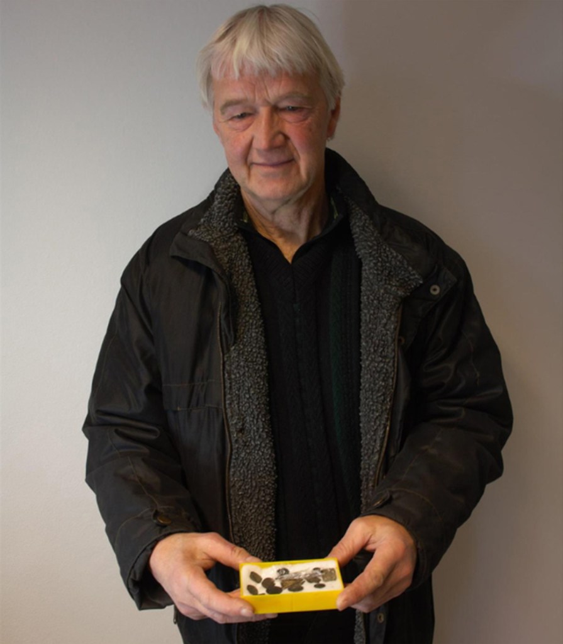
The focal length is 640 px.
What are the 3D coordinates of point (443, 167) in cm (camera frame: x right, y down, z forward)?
(40, -38, 158)

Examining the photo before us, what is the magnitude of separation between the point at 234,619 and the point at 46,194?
1005mm

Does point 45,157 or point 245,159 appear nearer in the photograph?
point 245,159

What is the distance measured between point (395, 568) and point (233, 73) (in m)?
0.89

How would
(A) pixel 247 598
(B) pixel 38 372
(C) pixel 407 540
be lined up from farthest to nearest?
(B) pixel 38 372
(C) pixel 407 540
(A) pixel 247 598

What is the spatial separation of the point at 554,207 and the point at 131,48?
3.58 ft

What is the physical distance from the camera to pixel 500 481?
1702 millimetres

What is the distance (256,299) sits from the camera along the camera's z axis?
4.09 feet

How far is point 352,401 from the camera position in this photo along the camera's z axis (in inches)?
49.8

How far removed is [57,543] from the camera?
5.14ft

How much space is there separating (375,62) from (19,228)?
36.0 inches

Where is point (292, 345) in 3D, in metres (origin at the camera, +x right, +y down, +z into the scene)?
(0.02, 0.05, 1.25)

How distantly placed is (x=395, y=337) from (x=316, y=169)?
35 centimetres

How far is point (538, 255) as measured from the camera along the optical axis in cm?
164

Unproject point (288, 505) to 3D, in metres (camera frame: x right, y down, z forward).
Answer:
(0.01, 0.36, 1.26)

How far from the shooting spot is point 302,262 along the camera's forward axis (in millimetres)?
1278

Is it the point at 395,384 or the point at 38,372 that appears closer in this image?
the point at 395,384

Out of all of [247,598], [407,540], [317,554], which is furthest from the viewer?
[317,554]

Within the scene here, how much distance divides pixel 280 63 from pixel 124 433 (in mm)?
734

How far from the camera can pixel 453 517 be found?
1158 millimetres

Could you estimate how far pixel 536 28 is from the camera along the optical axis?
60.7 inches

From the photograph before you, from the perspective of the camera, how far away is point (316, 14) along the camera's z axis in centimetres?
149

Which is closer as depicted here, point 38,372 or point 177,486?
point 177,486
